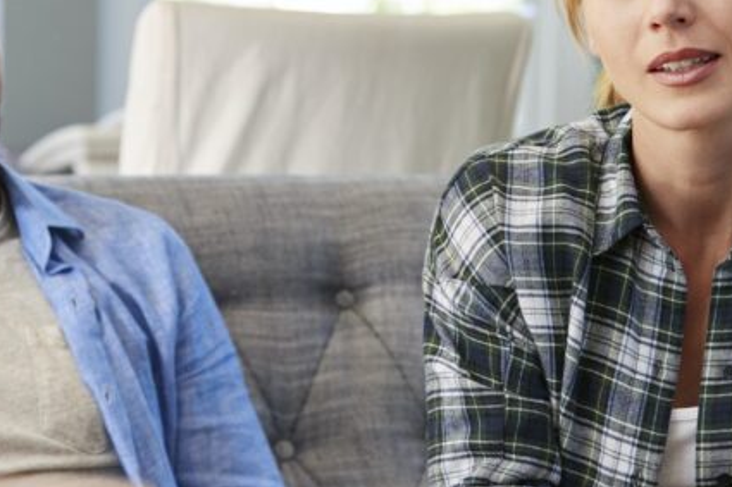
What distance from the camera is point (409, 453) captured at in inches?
84.1

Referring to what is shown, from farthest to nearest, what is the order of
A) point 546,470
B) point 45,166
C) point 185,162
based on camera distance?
point 45,166 > point 185,162 > point 546,470

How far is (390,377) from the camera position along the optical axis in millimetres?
2148

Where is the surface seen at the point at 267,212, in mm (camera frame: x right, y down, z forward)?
(-103, -32, 2169)

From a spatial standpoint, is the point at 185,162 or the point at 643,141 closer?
the point at 643,141

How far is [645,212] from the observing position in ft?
5.76

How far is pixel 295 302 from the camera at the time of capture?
2158 millimetres

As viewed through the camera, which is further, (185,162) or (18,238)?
(185,162)

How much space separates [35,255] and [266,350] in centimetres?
31

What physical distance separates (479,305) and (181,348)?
1.17 ft

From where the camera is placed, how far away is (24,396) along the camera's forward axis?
73.0 inches

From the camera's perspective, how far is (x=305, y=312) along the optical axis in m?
2.15

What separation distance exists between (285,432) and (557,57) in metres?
3.12

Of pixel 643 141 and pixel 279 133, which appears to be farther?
pixel 279 133

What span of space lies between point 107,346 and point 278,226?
1.07ft

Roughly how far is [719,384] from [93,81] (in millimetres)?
3637

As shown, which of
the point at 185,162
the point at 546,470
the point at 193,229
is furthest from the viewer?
the point at 185,162

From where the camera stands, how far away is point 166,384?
1929 mm

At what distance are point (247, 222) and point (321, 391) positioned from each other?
192mm

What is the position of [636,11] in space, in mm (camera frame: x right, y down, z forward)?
(222, -192, 1717)

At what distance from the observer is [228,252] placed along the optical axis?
2139 millimetres

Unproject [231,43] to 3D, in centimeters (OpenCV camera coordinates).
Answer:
(-18, -27, 275)

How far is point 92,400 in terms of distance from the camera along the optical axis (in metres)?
1.86
